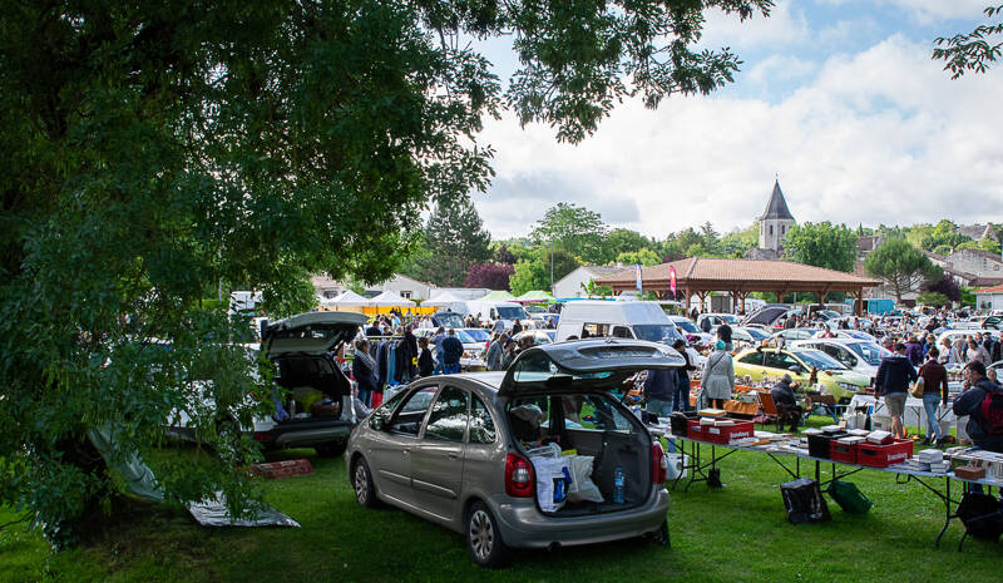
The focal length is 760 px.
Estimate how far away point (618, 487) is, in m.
6.496
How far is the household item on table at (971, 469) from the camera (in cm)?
643.8
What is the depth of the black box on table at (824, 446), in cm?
730.1
